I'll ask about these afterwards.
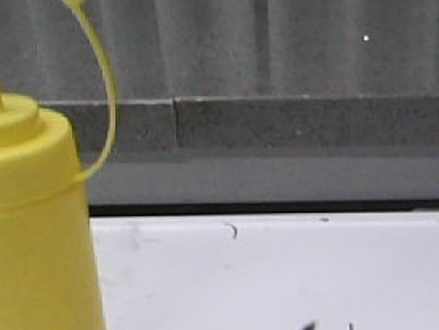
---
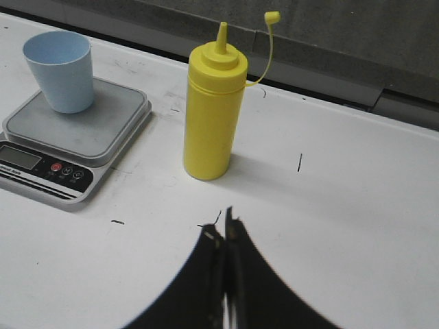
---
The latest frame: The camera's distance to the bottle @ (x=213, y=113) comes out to 36.0 centimeters.
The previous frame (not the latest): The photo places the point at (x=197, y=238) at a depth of 58.5 centimeters.
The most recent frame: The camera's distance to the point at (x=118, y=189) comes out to 42.5 centimeters.
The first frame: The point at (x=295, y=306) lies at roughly 49.4 centimeters from the camera.
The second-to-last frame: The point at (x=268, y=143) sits 58.2 centimeters from the camera.
